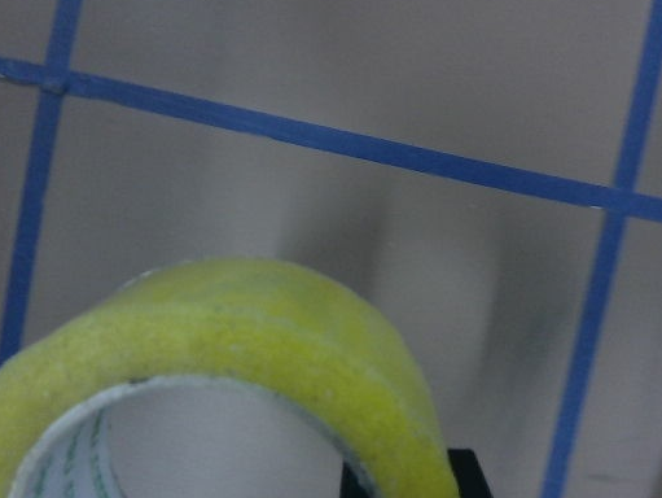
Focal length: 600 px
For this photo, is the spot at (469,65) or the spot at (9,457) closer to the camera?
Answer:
spot at (9,457)
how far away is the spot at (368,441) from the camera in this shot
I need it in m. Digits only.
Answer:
0.114
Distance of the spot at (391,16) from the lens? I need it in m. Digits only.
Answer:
0.248
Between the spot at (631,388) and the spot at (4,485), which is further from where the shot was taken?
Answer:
spot at (631,388)
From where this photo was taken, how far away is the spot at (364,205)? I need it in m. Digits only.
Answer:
0.252
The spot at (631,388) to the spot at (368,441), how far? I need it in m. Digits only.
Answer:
0.183
